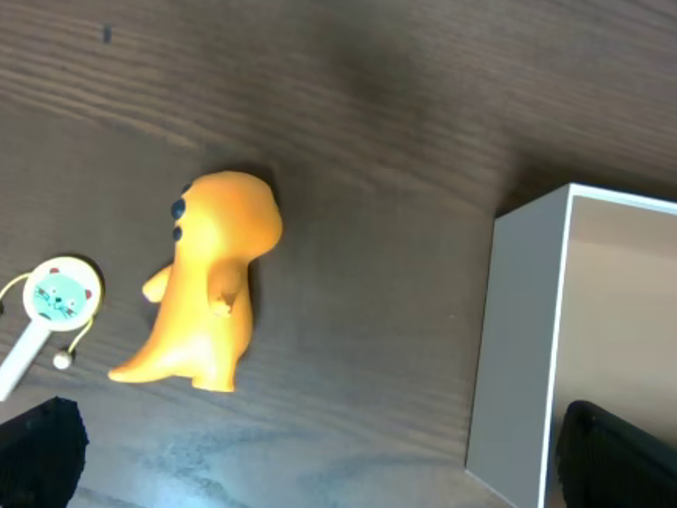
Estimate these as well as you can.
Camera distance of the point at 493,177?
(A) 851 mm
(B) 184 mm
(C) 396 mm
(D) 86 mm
(C)
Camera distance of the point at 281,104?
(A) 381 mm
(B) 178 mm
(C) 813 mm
(A)
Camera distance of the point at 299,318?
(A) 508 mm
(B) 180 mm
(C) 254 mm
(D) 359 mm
(D)
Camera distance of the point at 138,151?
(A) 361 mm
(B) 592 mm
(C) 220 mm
(A)
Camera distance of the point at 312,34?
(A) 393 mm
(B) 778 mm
(A)
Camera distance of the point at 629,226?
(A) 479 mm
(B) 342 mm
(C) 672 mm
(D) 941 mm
(B)
